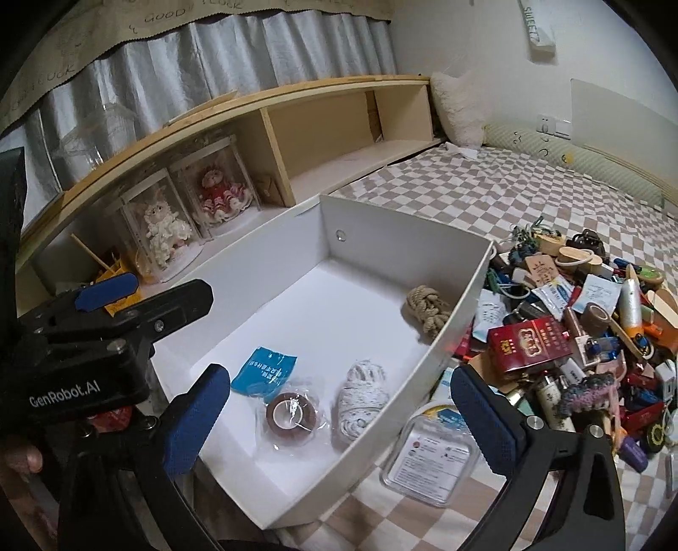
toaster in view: Nope.
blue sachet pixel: (265, 373)
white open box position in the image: (403, 246)
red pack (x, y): (528, 346)
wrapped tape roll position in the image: (293, 413)
